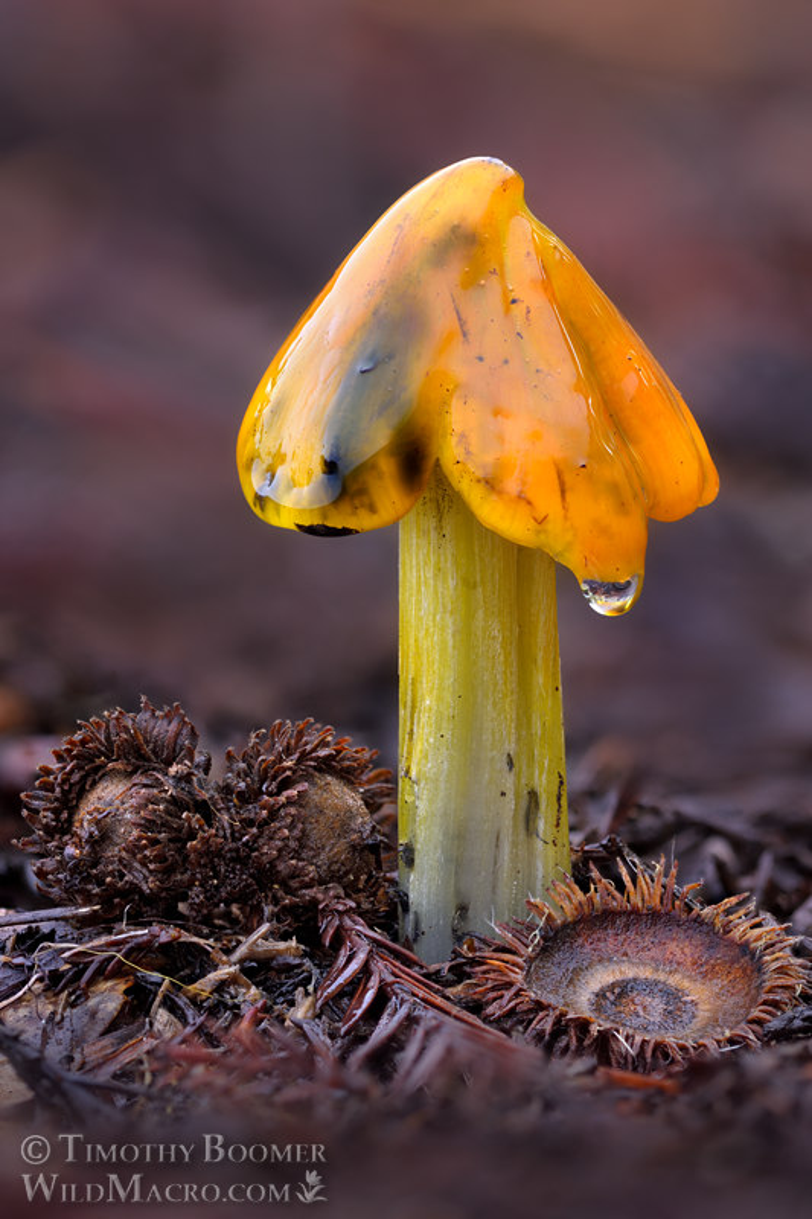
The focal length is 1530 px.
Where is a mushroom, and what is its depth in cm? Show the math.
Position in the image: (476, 505)
Endpoints: (463, 163), (494, 919)
Size in the image = sqrt((494 - 463)**2 + (919 - 163)**2) = 757 px
Physical size ~ 6.2 cm
Depth = focal length * physical size / size in the image = 1530 * 6.2 / 757 = 12.5 cm
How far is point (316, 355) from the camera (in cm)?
12.5
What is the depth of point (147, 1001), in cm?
11.7
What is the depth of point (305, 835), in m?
0.127
